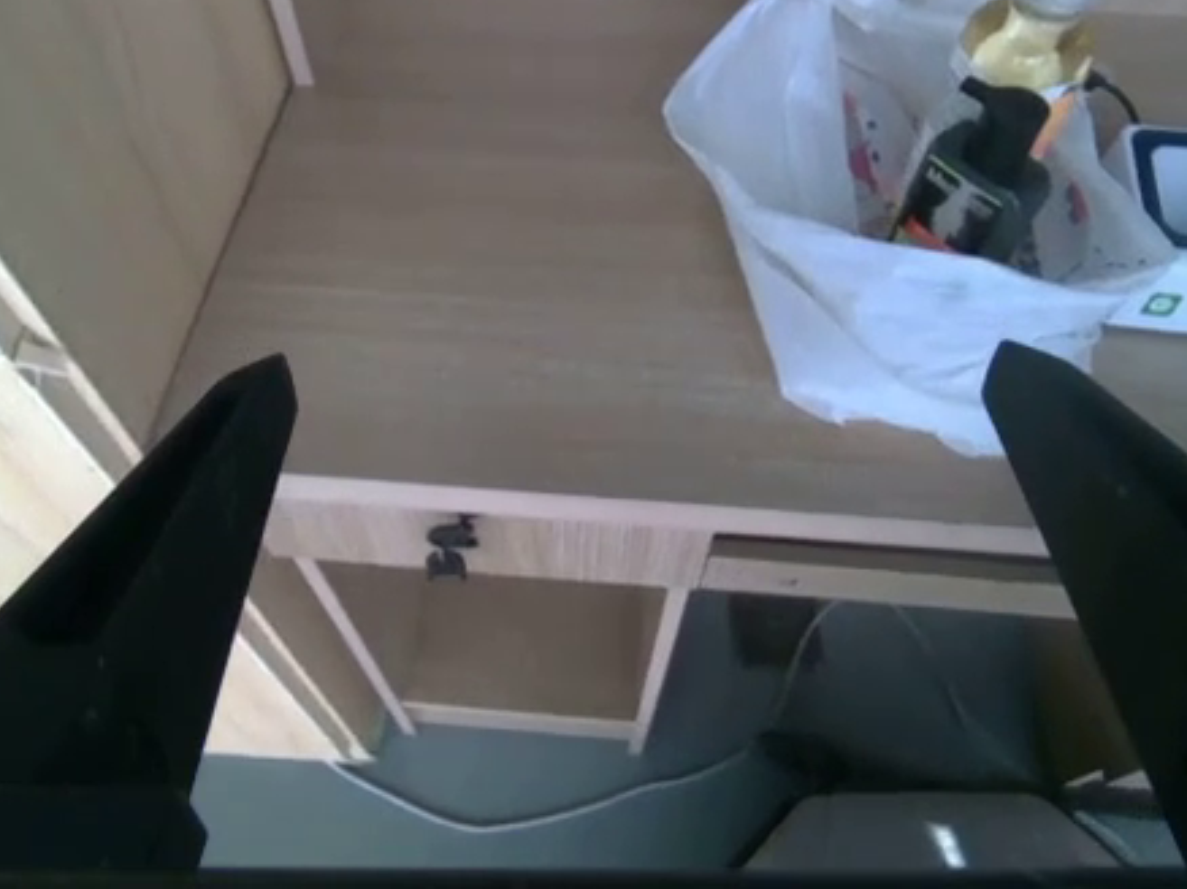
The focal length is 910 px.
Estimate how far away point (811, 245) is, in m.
0.455
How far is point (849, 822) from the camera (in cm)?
100.9
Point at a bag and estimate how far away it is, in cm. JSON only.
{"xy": [808, 93], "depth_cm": 57.2}
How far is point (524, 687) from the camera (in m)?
0.995
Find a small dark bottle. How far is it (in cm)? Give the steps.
Location: (976, 193)
Edge pixels: (926, 149), (1042, 202)
Apparent span = sqrt((1042 - 926)**2 + (202 - 149)**2) = 128 px
Real span ~ 6.4 cm
Depth = focal length * real span / apparent span = 910 * 6.4 / 128 = 45.5 cm
